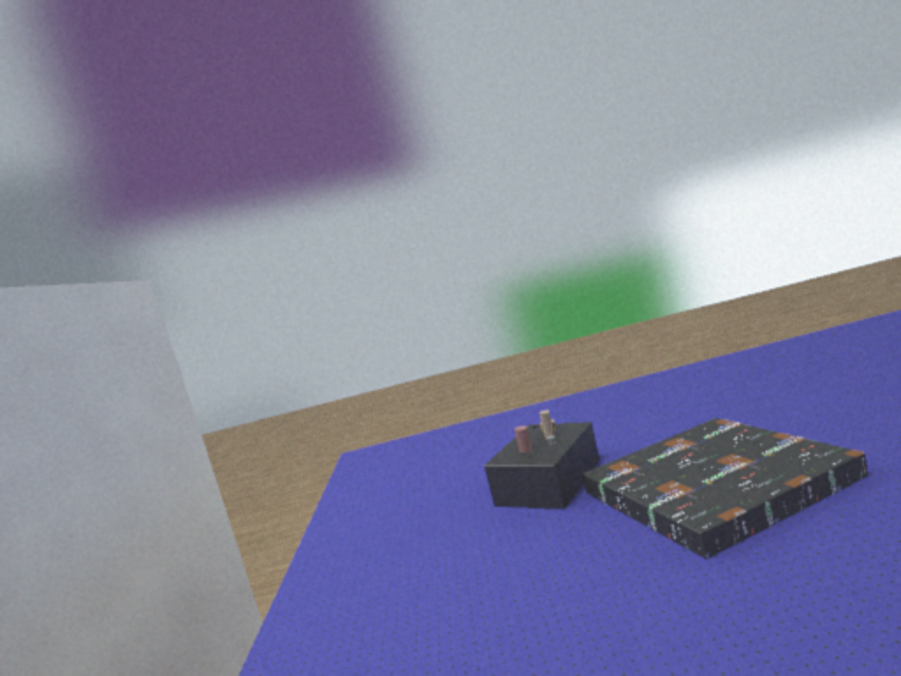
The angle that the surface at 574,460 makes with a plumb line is 1°.
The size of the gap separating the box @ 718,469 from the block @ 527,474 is 11 millimetres.
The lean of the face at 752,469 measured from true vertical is 90°.
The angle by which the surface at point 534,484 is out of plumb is 0°.
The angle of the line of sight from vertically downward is 82°.
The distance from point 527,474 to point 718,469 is 178 millimetres.
